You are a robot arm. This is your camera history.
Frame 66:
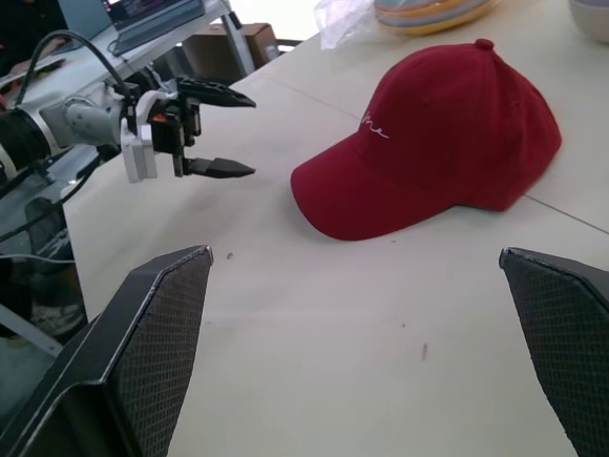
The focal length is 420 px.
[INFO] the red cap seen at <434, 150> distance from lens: 34.9 cm
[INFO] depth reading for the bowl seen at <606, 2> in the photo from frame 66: 42.3 cm
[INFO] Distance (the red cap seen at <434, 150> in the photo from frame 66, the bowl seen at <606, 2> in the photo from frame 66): 26.8 cm
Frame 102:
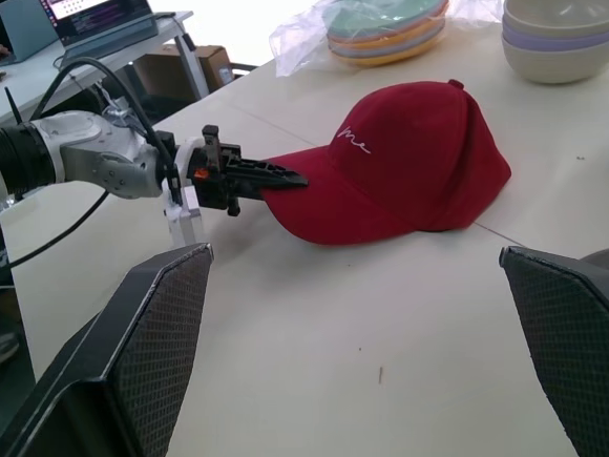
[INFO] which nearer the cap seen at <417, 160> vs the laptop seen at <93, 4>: the cap
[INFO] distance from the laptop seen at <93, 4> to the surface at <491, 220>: 150.7 cm
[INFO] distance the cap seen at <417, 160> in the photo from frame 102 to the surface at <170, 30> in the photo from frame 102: 127.6 cm
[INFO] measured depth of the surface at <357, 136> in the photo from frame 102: 38.5 cm
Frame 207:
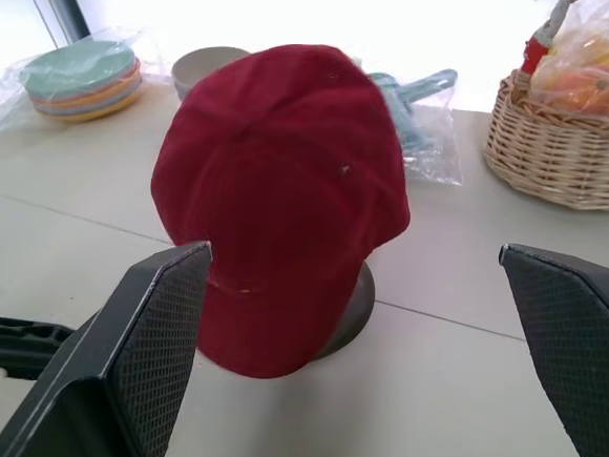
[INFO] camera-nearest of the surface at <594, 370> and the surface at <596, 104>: the surface at <594, 370>
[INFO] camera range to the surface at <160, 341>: 7.0 cm
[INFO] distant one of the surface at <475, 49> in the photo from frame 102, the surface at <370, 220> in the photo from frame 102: the surface at <475, 49> in the photo from frame 102
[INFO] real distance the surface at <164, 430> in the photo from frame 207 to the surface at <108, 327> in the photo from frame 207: 2.2 cm
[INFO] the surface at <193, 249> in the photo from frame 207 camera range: 8.9 cm
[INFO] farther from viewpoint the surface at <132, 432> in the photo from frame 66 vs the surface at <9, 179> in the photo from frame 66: the surface at <9, 179> in the photo from frame 66
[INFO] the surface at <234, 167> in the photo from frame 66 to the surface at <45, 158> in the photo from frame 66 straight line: 20.1 cm
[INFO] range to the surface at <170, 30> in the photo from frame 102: 135.8 cm
